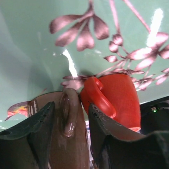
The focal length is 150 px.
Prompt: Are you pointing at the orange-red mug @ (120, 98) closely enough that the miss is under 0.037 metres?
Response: Nope

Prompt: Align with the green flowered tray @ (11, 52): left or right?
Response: Left

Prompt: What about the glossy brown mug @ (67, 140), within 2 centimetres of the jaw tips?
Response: Nope

